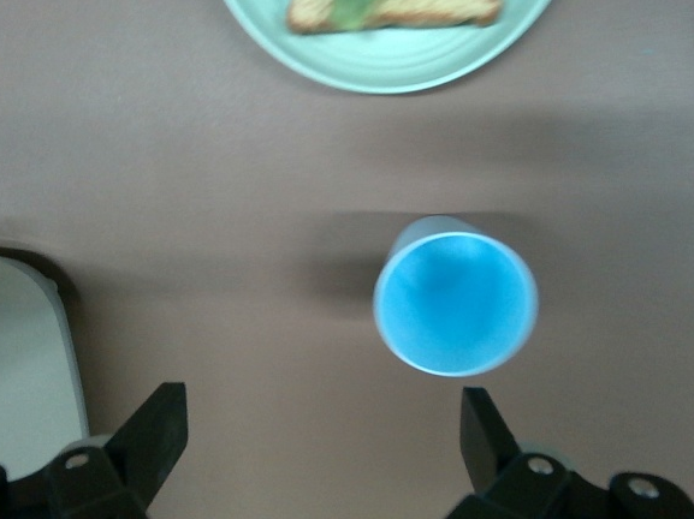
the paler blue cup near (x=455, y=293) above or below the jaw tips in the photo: above
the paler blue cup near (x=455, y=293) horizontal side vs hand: right
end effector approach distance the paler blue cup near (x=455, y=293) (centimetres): 14.3
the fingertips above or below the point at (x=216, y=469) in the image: above
